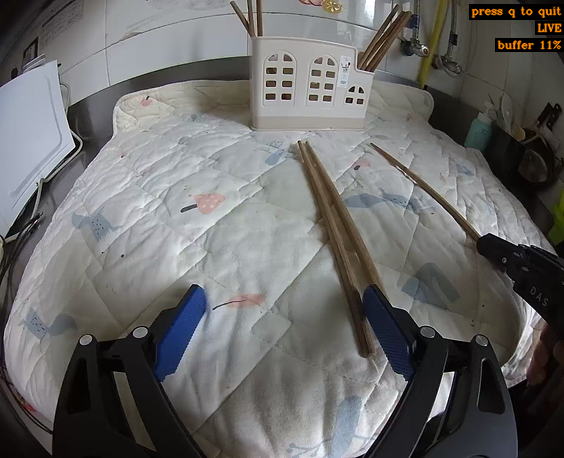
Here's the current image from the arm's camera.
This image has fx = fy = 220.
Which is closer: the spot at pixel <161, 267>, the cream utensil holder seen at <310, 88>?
Should be the spot at pixel <161, 267>.
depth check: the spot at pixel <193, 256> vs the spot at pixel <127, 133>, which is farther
The spot at pixel <127, 133> is more distant.
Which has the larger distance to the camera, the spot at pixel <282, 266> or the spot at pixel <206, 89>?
The spot at pixel <206, 89>, it's more distant.
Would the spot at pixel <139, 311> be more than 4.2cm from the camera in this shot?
Yes
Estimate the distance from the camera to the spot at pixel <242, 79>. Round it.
The depth is 36cm.
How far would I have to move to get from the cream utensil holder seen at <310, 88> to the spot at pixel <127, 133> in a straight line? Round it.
Around 36cm, point to point.
